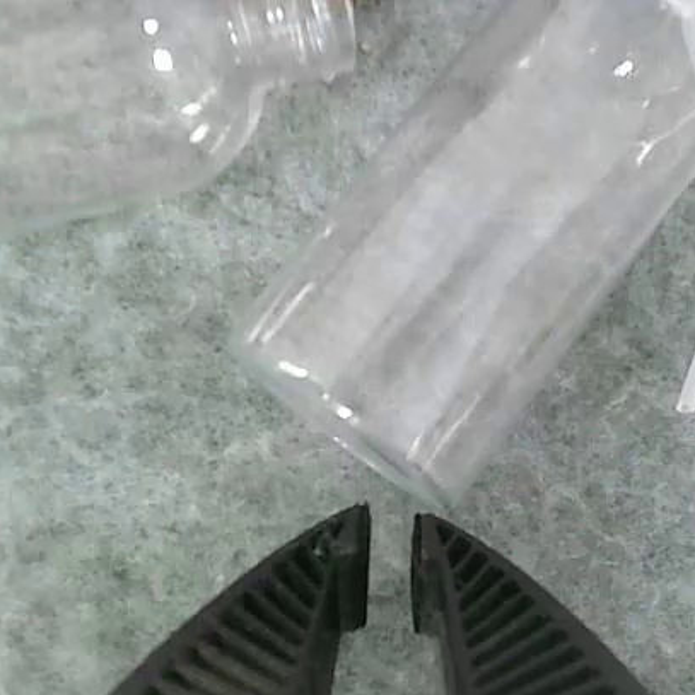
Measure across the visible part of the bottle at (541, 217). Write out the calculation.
Physical span ≈ 4.8 cm
Edge pixels: (408, 119), (620, 275)
Apparent span = √((620 − 408)² + (275 − 119)²) = 263 px
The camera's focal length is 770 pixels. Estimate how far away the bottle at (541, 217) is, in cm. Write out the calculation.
Distance from the camera = focal length × physical span / apparent span = 770 × 4.8 / 263 = 14.1 cm
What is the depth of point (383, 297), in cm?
13.7
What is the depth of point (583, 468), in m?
0.14
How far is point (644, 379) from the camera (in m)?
0.14
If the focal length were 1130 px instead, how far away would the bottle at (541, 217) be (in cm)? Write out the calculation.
Distance from the camera = focal length × physical span / apparent span = 1130 × 4.8 / 263 = 20.6 cm
